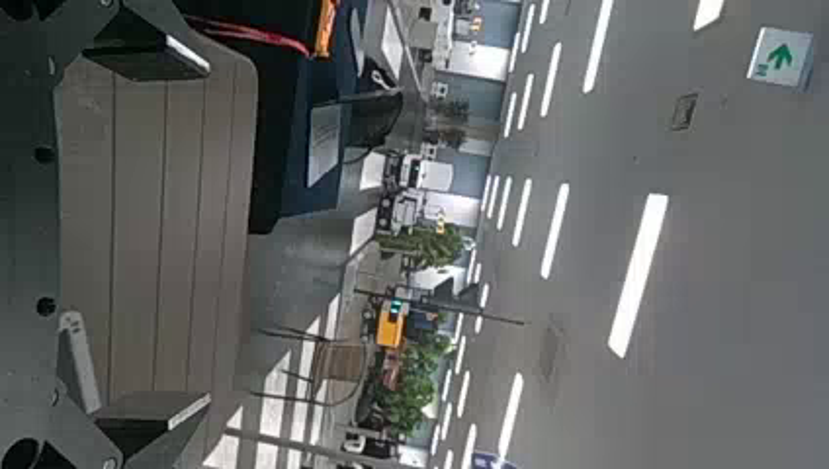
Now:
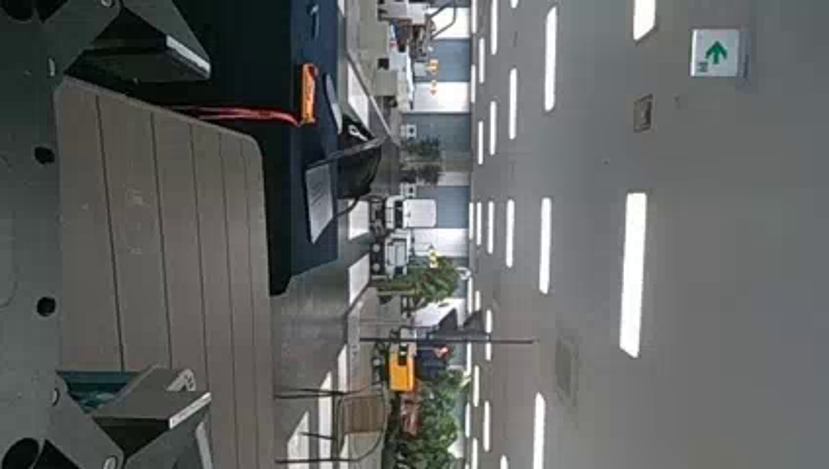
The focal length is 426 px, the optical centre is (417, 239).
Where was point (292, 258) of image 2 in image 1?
[282, 199]
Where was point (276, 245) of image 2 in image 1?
[268, 182]
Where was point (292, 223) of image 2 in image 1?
[288, 162]
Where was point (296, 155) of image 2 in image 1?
[302, 89]
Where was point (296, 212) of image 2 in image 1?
[294, 150]
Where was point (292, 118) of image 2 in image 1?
[304, 48]
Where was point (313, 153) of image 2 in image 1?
[323, 90]
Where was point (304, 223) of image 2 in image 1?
[301, 164]
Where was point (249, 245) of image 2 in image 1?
[228, 177]
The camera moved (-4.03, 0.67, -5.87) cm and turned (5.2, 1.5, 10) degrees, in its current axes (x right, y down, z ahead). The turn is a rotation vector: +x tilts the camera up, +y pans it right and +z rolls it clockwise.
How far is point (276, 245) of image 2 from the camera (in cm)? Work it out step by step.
In image 1: (268, 182)
Lens distortion: small
With the camera's turn undone = (268, 182) rotated by (-5.2, -1.5, -10) degrees = (252, 248)
Disparity in x = 252 - 276 = -24 px
Pixels from centre = 252 - 417 = -165 px
Depth = (focal length × move right - pixels from centre × move ahead) / disparity = (426 × (-4.03) - (-165) × (-5.87)) / (-24) = (-1716.78 - 968.55) / (-24) = -2685.33 / (-24) = 111.9 cm
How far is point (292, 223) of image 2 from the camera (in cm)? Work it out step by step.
In image 1: (288, 162)
Lens distortion: small
With the camera's turn undone = (288, 162) rotated by (-5.2, -1.5, -10) degrees = (269, 225)
Disparity in x = 269 - 292 = -23 px
Pixels from centre = 269 - 417 = -148 px
Depth = (focal length × move right - pixels from centre × move ahead) / disparity = (426 × (-4.03) - (-148) × (-5.87)) / (-23) = (-1716.78 - 868.76) / (-23) = -2585.54 / (-23) = 112.4 cm
